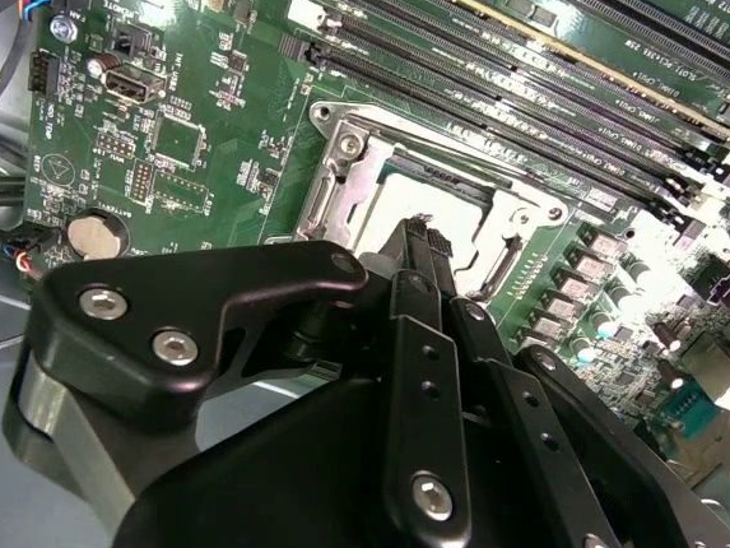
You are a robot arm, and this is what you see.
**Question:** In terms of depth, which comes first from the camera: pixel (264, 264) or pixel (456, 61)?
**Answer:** pixel (264, 264)

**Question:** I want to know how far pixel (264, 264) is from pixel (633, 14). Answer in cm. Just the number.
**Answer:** 13.7

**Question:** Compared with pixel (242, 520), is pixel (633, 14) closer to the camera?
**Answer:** no

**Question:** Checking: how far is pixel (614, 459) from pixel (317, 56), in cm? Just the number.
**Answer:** 13.6

